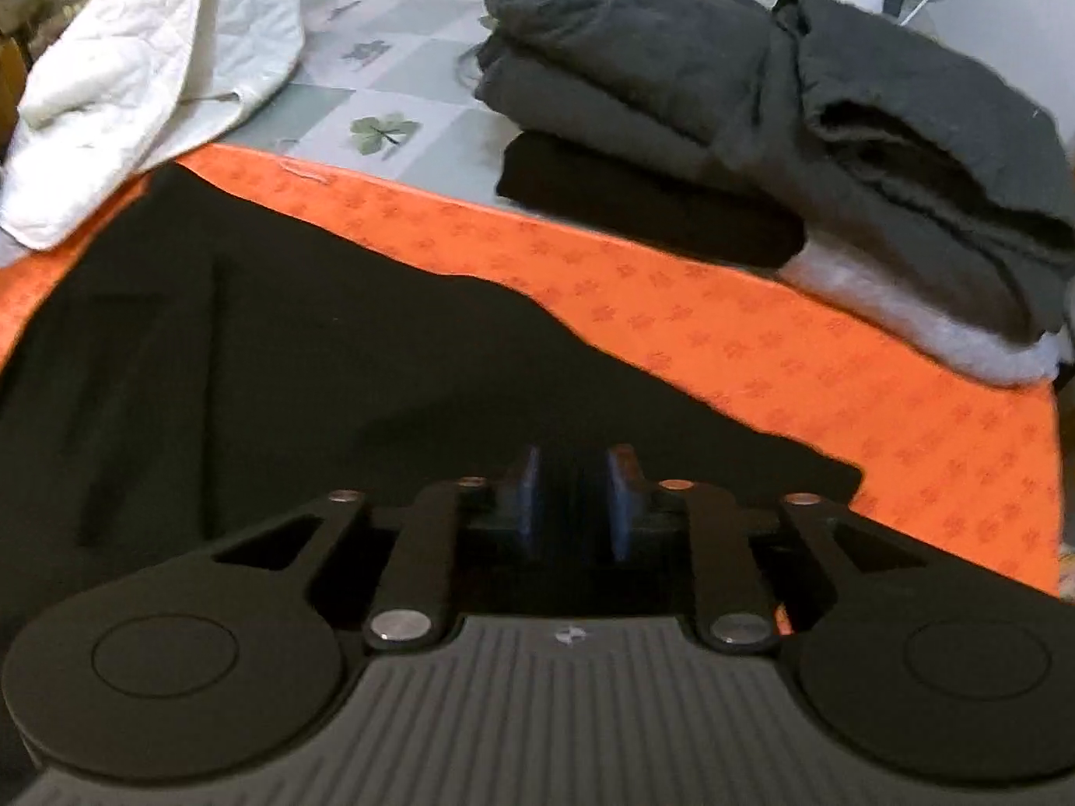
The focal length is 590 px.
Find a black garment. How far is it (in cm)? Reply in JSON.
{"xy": [554, 175], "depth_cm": 30.3}
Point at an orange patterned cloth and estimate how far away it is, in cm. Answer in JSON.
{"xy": [960, 463], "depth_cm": 22.0}
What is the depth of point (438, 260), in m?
0.29
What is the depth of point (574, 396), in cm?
23.1
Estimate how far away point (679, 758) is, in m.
0.04
